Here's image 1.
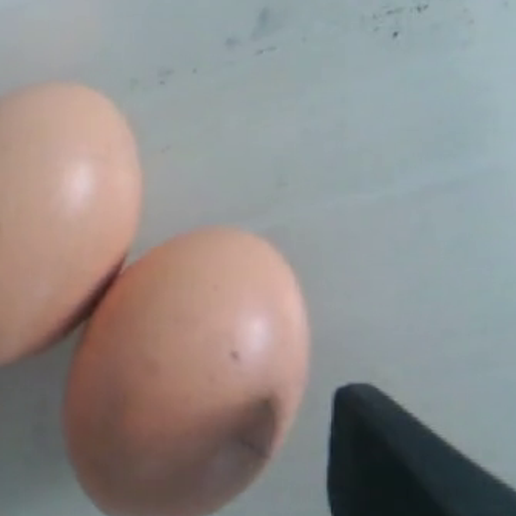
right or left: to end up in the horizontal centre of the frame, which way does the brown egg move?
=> right
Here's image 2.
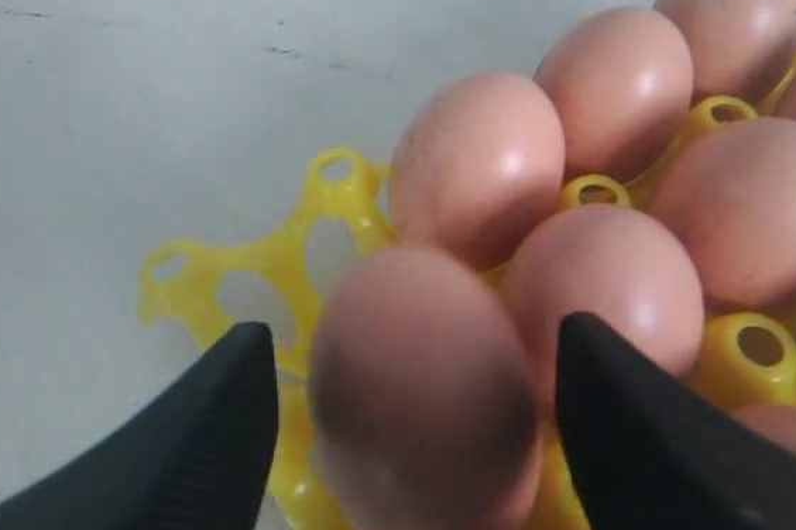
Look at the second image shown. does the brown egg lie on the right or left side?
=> right
